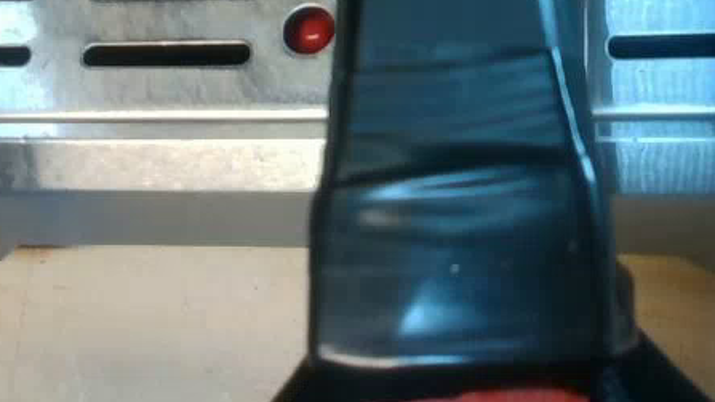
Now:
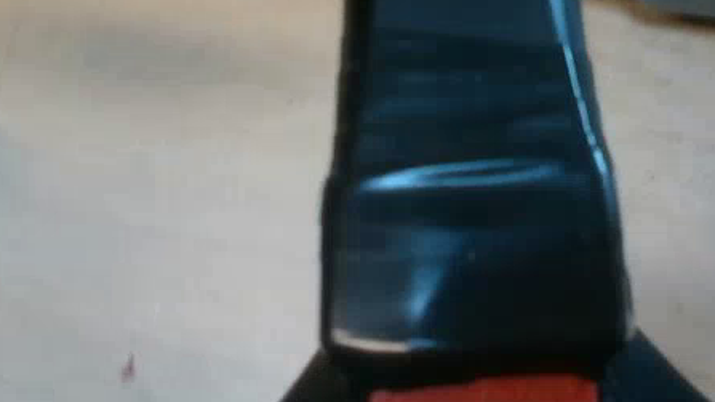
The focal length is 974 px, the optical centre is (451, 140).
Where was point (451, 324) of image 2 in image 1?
moved
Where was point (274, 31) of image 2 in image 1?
[290, 334]
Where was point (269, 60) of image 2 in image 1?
[288, 371]
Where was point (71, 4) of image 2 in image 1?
[69, 331]
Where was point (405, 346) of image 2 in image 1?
moved
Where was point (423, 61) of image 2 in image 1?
moved
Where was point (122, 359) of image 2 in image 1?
out of view
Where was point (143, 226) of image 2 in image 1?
out of view
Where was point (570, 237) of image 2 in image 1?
on the gripper
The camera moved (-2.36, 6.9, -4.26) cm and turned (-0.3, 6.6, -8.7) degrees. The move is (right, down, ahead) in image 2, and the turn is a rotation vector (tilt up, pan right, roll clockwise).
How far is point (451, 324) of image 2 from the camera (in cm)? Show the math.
In image 1: it moved, so can't triangulate
Depth: about 7.9 cm
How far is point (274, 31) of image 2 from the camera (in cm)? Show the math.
In image 1: (290, 334)
Lens distortion: small
Corrected for the turn = (290, 334) rotated by (0.3, -6.6, 8.7) degrees = (144, 298)
Disparity in y = 298 - 31 = 267 px
Pixels from centre = 298 - 140 = 158 px
Depth = (focal length * move down - pixels from centre * move ahead) / disparity = (974 * 6.9 - 158 * (-4.26)) / 267 = (6720.6 - (-673.08)) / 267 = 7393.68 / 267 = 27.7 cm
